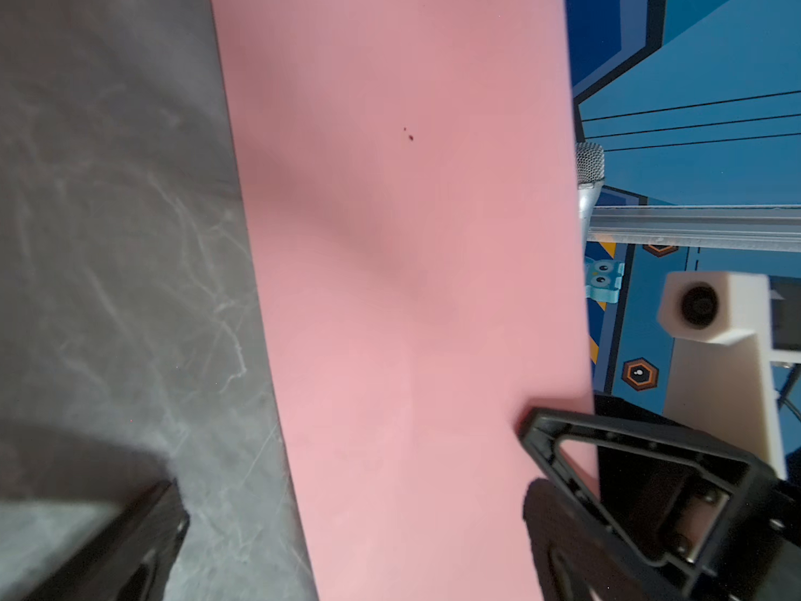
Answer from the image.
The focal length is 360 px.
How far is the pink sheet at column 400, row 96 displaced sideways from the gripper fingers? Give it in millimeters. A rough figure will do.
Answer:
right 16
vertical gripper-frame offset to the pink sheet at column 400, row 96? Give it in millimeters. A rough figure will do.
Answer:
up 89
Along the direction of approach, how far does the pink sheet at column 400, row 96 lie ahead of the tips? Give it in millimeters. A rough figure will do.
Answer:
82
